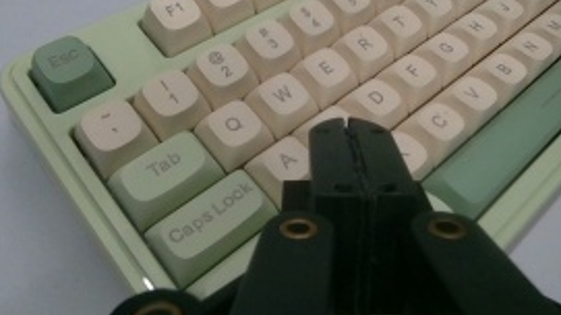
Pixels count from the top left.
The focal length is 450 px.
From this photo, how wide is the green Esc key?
around 1.9 cm
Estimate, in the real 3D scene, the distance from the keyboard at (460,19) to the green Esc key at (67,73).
around 13.9 cm
